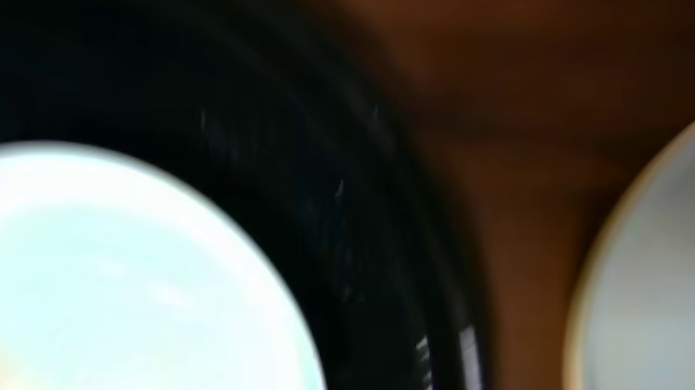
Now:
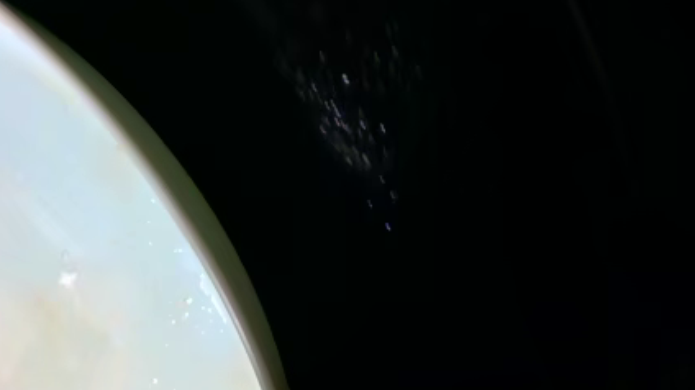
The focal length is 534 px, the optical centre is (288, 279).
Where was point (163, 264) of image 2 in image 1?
[193, 304]
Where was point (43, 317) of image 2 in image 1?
[110, 343]
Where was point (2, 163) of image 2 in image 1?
[100, 251]
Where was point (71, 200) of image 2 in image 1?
[141, 271]
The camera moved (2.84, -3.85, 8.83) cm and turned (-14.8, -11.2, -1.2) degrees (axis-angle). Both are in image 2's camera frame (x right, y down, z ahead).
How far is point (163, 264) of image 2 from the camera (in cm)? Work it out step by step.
In image 1: (193, 304)
Lens distortion: small
Corrected for the turn = (193, 304) rotated by (14.8, 11.2, 1.2) degrees = (299, 164)
Disparity in x = 299 - 163 = 136 px
Pixels from centre = 299 - 288 = 11 px
Depth = (focal length * move right - pixels from centre * move ahead) / disparity = (534 * 2.84 - 11 * 8.83) / 136 = (1516.56 - 97.13) / 136 = 1419.43 / 136 = 10.4 cm
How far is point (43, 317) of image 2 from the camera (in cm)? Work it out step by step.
In image 1: (110, 343)
Lens distortion: small
Corrected for the turn = (110, 343) rotated by (14.8, 11.2, 1.2) degrees = (221, 202)
Disparity in x = 221 - 43 = 178 px
Pixels from centre = 221 - 288 = -67 px
Depth = (focal length * move right - pixels from centre * move ahead) / disparity = (534 * 2.84 - (-67) * 8.83) / 178 = (1516.56 - (-591.61)) / 178 = 2108.17 / 178 = 11.8 cm
